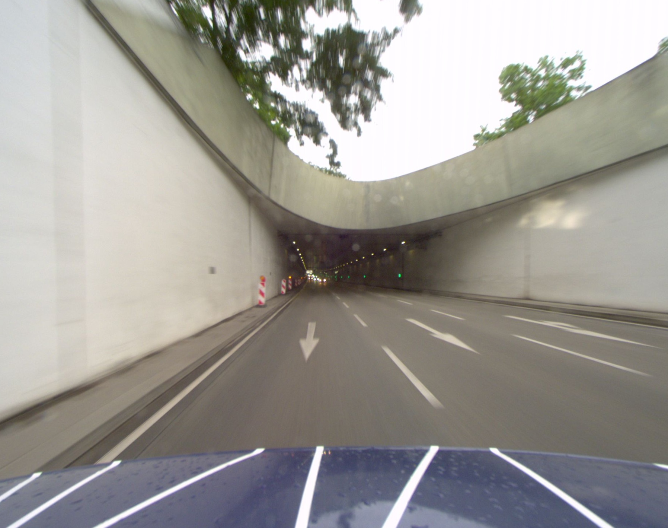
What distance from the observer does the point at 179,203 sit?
7544 millimetres

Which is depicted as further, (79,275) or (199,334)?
(199,334)

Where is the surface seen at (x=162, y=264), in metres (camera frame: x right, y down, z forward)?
(-3.42, 0.00, 6.58)

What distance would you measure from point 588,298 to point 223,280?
13187 millimetres

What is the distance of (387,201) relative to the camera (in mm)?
25136

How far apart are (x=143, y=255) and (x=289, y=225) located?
1753 centimetres

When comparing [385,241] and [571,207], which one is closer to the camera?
[571,207]

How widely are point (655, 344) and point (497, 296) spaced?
11.7 m

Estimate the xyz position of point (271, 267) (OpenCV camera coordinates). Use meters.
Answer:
(-4.06, 0.27, 21.79)

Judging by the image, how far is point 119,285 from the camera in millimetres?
5117

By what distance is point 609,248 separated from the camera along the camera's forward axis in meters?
12.1

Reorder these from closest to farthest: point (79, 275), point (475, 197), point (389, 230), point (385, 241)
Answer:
point (79, 275), point (475, 197), point (389, 230), point (385, 241)

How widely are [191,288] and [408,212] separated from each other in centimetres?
1860

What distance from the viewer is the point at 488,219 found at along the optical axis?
20173 millimetres

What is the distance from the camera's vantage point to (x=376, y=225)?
2615cm

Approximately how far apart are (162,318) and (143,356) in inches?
33.8

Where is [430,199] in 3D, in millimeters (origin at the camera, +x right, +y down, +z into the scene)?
(6078, -4095, 22022)

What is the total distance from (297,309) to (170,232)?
33.8ft

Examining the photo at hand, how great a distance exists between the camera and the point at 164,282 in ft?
21.8

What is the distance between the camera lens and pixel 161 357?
251 inches

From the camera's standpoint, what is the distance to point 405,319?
12545mm

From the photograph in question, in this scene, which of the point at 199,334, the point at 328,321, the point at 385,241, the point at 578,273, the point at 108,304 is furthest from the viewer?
the point at 385,241
